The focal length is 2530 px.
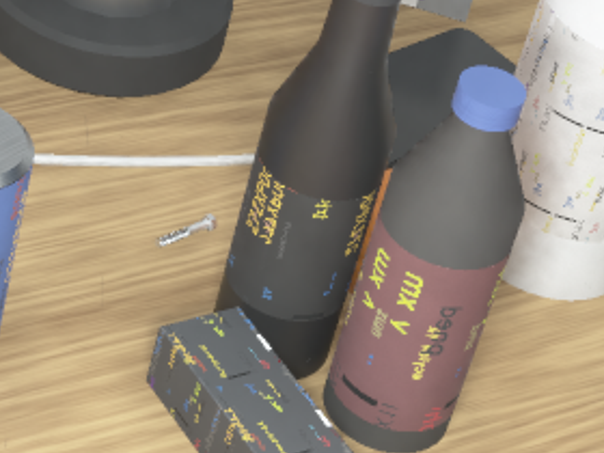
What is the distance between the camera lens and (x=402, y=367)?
117.5cm

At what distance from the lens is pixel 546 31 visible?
49.23 inches

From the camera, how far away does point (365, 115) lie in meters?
1.139

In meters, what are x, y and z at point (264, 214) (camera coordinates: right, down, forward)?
(-0.017, -0.005, 1.175)

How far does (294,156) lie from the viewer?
1.147 meters

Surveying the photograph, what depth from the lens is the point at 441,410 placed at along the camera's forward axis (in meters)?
1.201

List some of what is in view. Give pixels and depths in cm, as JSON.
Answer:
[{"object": "bottle", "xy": [430, 272], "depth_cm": 113.9}]

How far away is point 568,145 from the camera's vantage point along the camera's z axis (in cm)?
126.5

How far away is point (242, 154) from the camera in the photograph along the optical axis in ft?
4.459

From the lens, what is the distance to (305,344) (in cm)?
121.7
